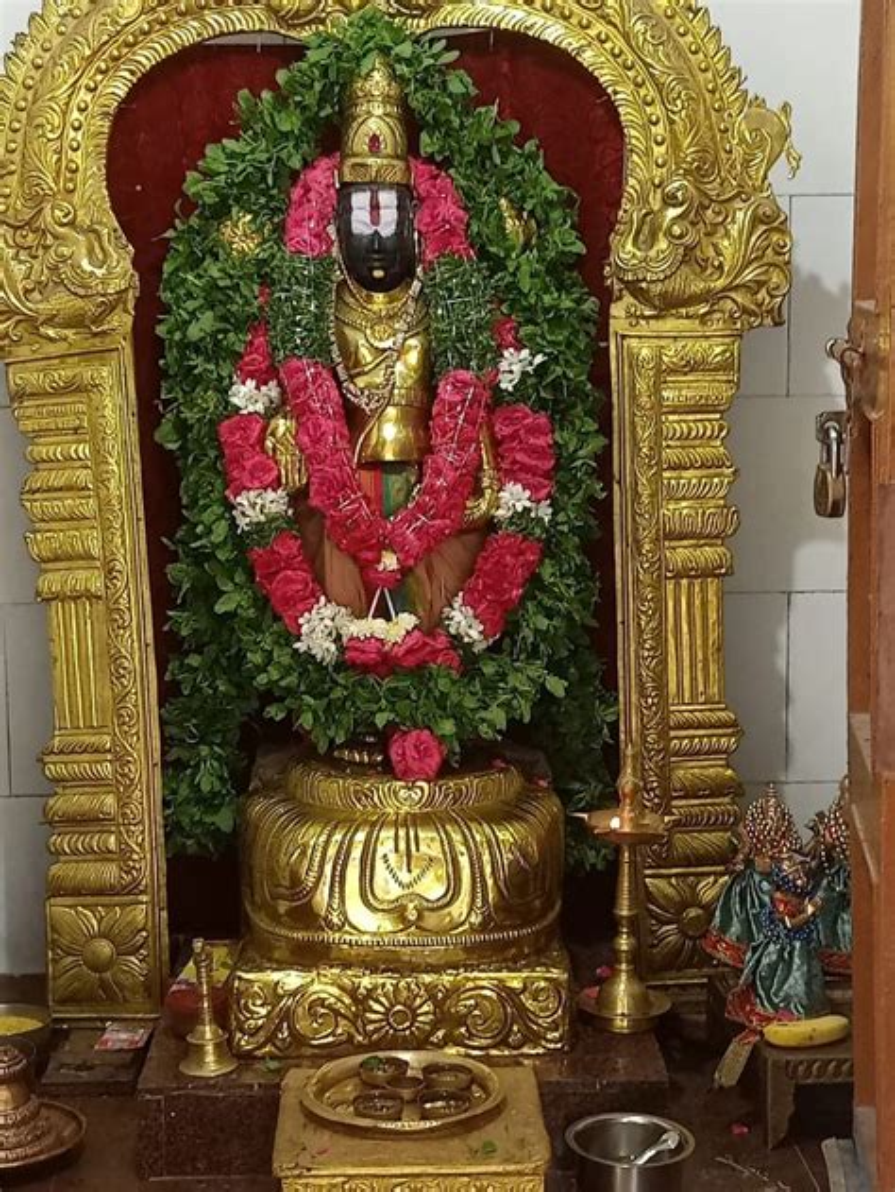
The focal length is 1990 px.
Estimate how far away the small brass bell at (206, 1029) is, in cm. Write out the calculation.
Endpoints: (206, 943), (190, 1078)
Physical size ≈ 29.0 cm
Size in pixels = √((206 - 190)² + (1078 - 943)²) = 136 px
Depth = focal length · physical size / size in pixels = 1990 · 29.0 / 136 = 424.3 cm
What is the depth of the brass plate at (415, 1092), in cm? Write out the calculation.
Endpoints: (301, 1096), (502, 1090)
Physical size ≈ 39.1 cm
Size in pixels = √((502 - 301)² + (1096 - 1090)²) = 201 px
Depth = focal length · physical size / size in pixels = 1990 · 39.1 / 201 = 387.1 cm
